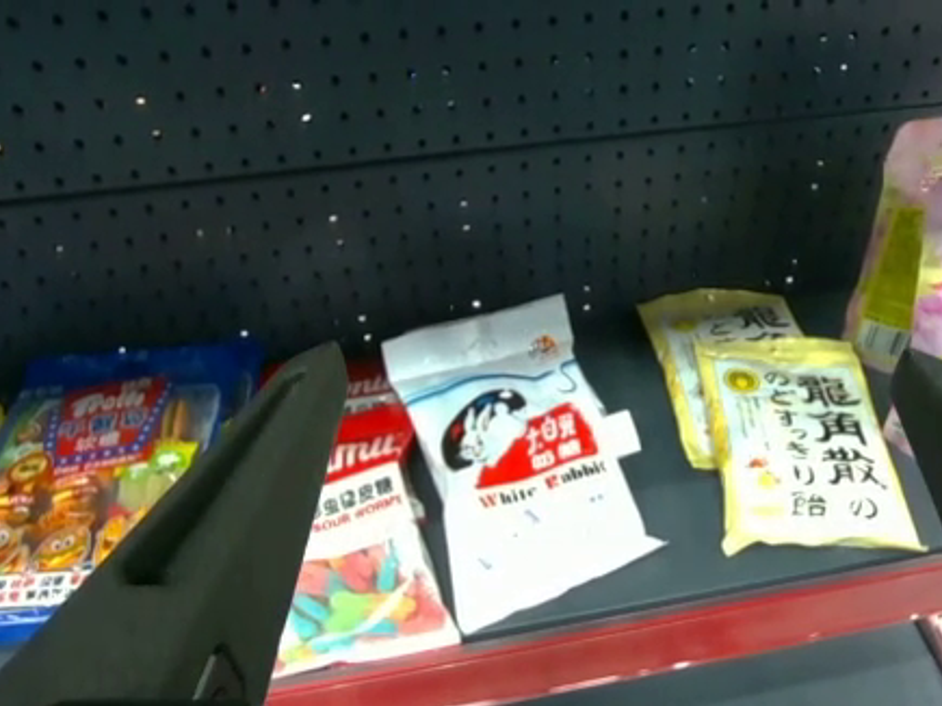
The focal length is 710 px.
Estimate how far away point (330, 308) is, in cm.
58.8
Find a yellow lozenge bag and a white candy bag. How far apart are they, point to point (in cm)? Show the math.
Yellow lozenge bag: at (810, 479), depth: about 48.9 cm
White candy bag: at (520, 440), depth: about 49.2 cm
Offset in the image plane: about 20.2 cm
Depth offset = 49.2 - 48.9 = 0.3 cm
Total distance = sqrt(offset in the image plane^2 + depth offset^2) = sqrt(20.2^2 + 0.3^2) = 20.2 cm
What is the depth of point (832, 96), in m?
0.556
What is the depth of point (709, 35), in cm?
50.7
